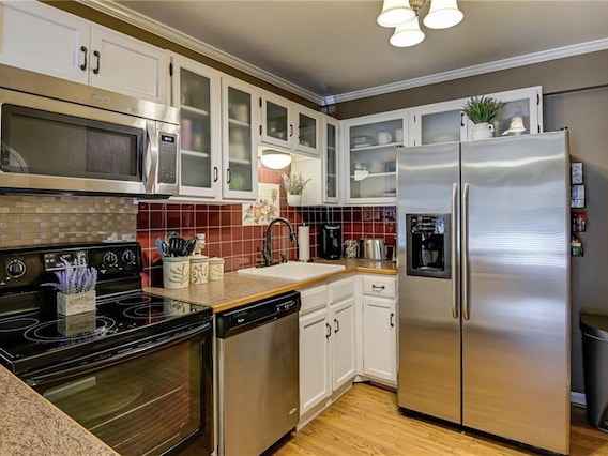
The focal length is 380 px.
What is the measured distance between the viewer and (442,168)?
234 cm

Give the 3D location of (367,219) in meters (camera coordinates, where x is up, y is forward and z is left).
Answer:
(0.07, 3.60, -0.59)

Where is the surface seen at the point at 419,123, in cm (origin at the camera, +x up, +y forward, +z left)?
(82, 306, -90)

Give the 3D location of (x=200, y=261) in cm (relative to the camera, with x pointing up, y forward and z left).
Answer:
(-20, 224, 61)

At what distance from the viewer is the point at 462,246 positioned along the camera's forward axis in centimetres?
228

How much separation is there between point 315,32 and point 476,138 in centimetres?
118

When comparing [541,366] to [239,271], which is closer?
[541,366]

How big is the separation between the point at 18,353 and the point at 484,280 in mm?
2196

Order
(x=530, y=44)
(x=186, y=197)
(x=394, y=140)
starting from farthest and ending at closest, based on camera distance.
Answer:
(x=394, y=140) > (x=530, y=44) > (x=186, y=197)

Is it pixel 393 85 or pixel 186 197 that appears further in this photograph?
pixel 393 85

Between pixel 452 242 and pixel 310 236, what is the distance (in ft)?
4.90

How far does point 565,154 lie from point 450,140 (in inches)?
39.8

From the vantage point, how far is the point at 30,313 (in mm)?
1542

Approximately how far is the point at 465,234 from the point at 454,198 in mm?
221

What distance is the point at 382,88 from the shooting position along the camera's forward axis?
328 cm

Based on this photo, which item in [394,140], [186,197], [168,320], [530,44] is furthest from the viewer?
[394,140]

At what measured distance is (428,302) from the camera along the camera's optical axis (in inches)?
95.2

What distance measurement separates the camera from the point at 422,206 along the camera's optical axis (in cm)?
241

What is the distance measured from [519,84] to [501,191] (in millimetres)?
1107

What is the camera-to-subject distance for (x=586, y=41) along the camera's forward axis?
252 cm

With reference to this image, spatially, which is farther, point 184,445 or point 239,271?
point 239,271

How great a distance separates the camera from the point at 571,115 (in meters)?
2.74

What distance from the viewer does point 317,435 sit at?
2.29 metres
